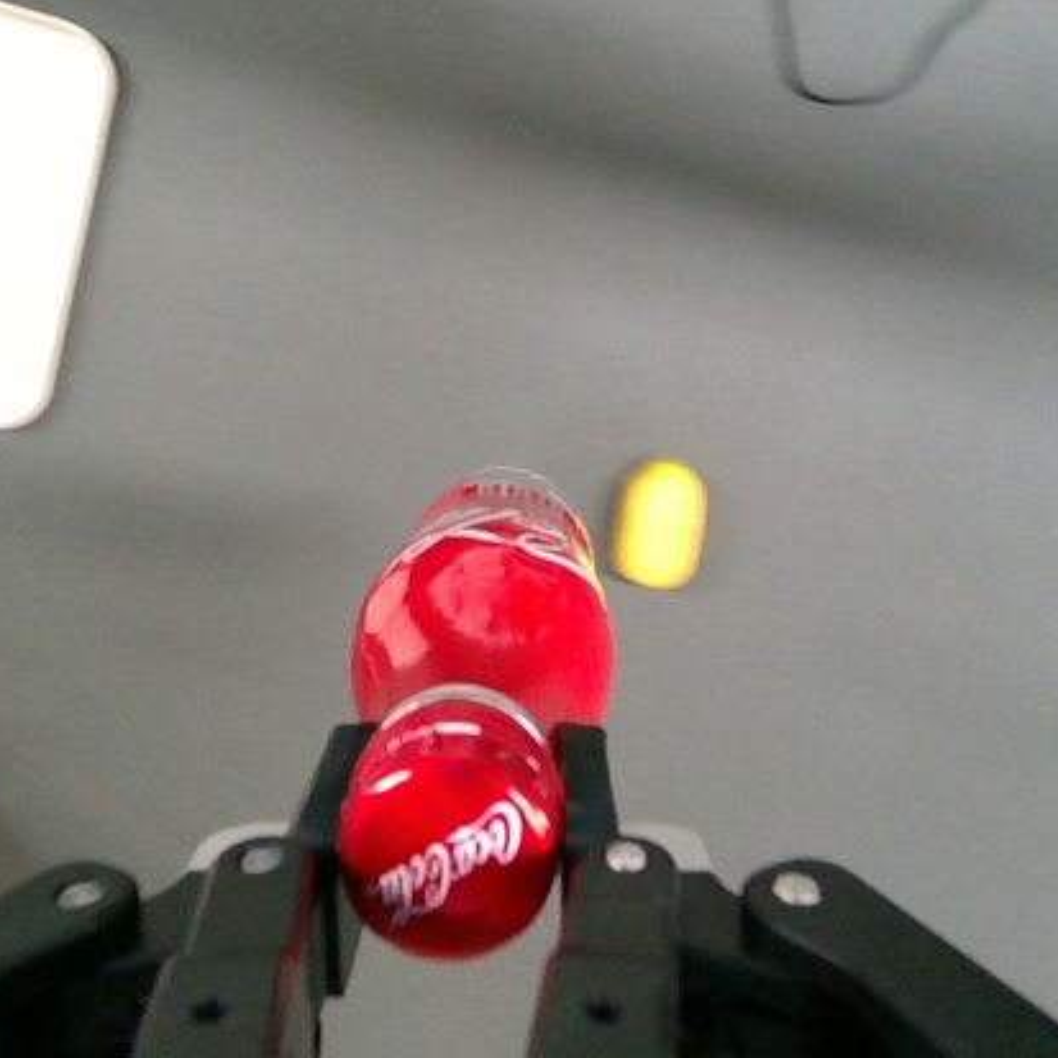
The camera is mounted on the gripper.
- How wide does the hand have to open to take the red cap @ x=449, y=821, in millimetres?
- approximately 26 millimetres
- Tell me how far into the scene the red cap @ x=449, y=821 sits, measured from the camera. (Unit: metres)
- approximately 0.113 metres
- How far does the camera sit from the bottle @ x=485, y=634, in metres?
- approximately 0.163 metres
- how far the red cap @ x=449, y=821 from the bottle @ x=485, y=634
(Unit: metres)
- approximately 0.052 metres
